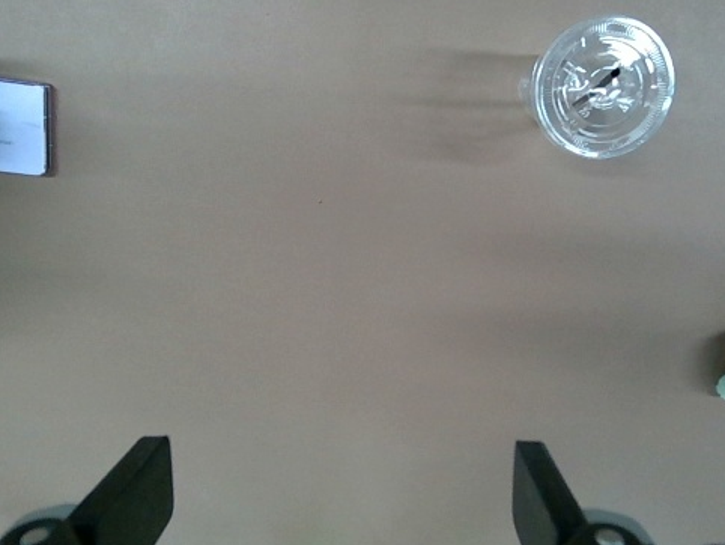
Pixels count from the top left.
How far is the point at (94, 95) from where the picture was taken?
54.9 centimeters
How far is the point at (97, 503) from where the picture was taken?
12.2 centimeters
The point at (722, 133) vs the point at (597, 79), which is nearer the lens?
the point at (597, 79)
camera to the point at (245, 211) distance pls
57.6 centimeters
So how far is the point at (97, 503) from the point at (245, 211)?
47.1 centimeters
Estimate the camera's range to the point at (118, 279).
60.1 centimeters
